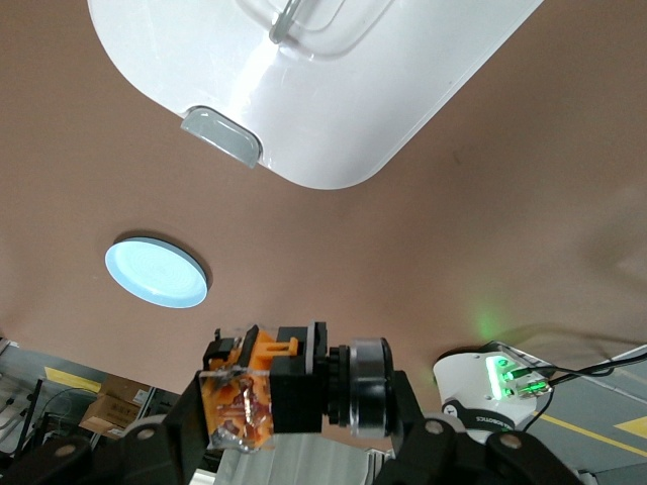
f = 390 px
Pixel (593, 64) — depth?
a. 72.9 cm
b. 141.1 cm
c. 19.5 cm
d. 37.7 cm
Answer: d.
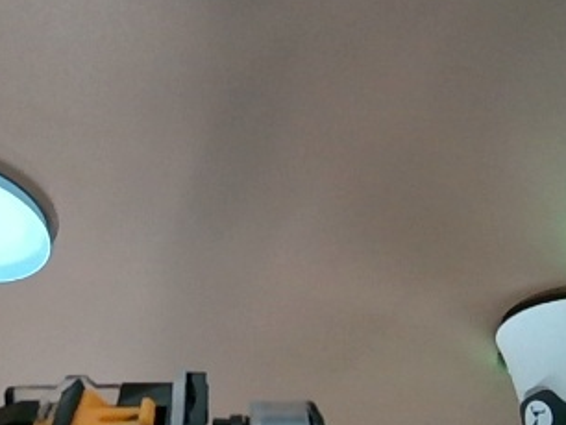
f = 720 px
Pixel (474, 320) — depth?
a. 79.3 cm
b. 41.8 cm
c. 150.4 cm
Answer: a.
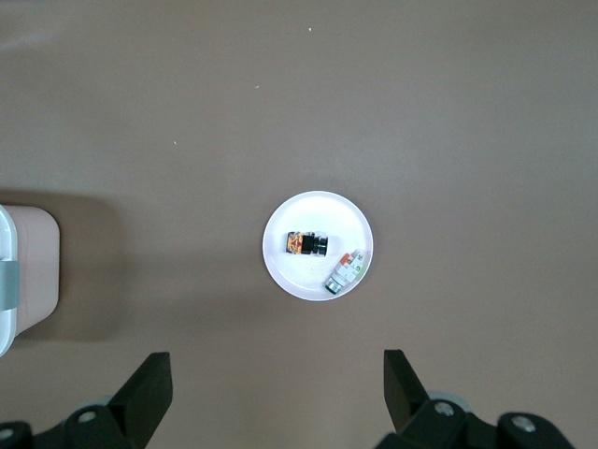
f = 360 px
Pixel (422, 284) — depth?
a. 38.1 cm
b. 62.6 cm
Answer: b.
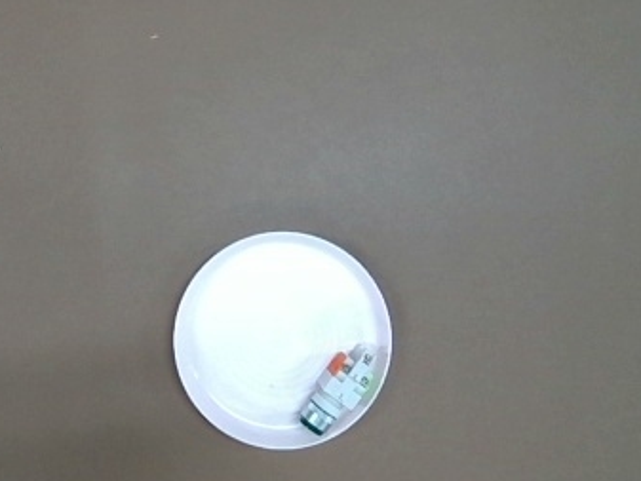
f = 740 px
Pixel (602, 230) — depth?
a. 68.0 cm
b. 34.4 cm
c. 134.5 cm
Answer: a.
